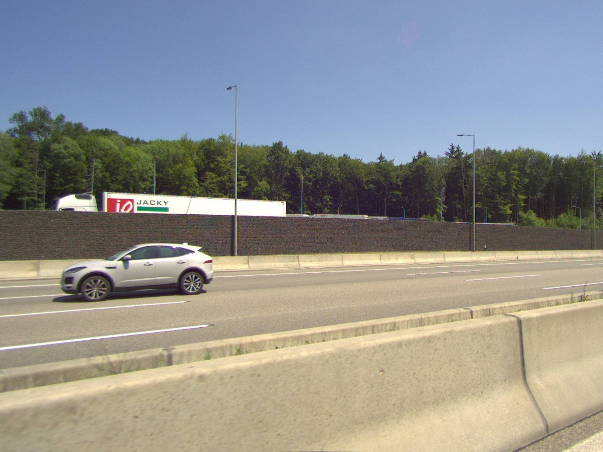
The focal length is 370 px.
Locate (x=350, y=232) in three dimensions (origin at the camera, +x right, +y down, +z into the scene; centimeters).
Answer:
(426, 57, 3179)

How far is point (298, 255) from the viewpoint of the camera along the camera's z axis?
2517 cm

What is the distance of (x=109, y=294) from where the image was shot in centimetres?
1209

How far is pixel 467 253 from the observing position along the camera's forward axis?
33.1m

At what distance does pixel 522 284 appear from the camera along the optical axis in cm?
1344

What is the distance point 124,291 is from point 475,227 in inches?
1437

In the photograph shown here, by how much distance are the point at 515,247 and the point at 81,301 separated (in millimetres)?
38070

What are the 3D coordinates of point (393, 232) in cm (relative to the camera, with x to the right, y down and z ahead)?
(854, 54, 3396)

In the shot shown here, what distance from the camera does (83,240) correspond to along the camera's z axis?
22.9 meters

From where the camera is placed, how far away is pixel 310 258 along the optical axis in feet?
84.1

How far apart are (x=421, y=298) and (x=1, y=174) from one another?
99.5 metres

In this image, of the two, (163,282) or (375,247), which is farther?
(375,247)

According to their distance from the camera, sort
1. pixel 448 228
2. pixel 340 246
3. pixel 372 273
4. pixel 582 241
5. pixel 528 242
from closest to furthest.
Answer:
pixel 372 273 < pixel 340 246 < pixel 448 228 < pixel 528 242 < pixel 582 241

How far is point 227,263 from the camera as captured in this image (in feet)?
41.9

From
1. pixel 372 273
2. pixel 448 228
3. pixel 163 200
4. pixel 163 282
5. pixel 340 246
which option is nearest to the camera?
pixel 163 282

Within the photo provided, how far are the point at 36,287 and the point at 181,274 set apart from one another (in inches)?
227

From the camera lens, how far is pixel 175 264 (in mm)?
12011

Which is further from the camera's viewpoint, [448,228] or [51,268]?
[448,228]

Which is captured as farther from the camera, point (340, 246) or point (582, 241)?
point (582, 241)

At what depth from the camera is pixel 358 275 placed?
17.6m

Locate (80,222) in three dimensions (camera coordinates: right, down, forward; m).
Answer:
(-13.07, -0.22, 22.80)

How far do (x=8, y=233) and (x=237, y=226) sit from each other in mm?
12903

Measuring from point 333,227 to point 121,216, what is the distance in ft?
51.2
